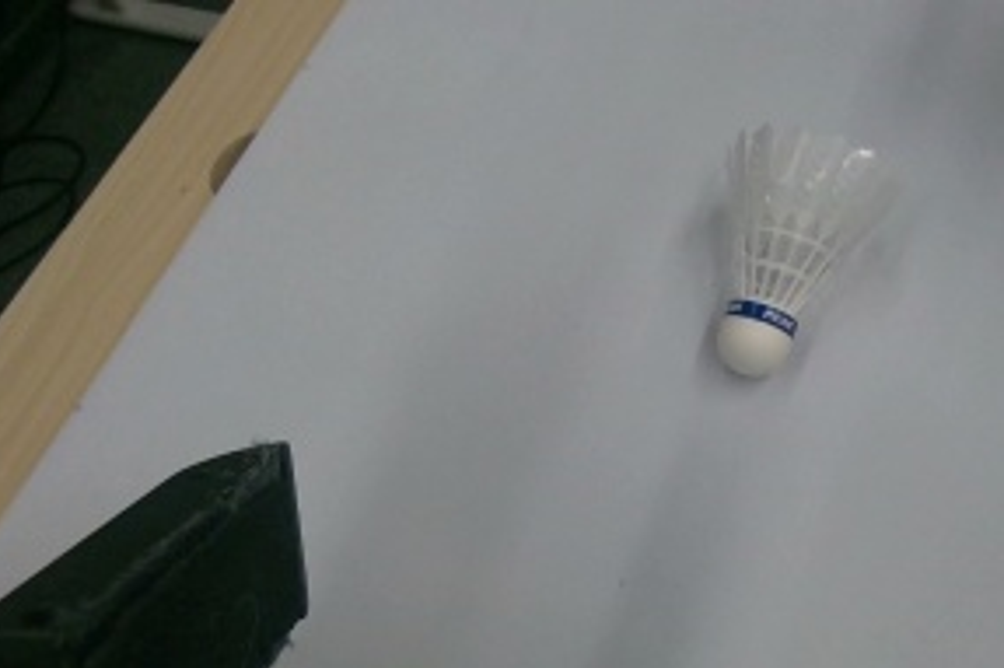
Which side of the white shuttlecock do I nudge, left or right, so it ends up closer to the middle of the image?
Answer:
right
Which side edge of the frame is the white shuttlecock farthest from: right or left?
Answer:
left
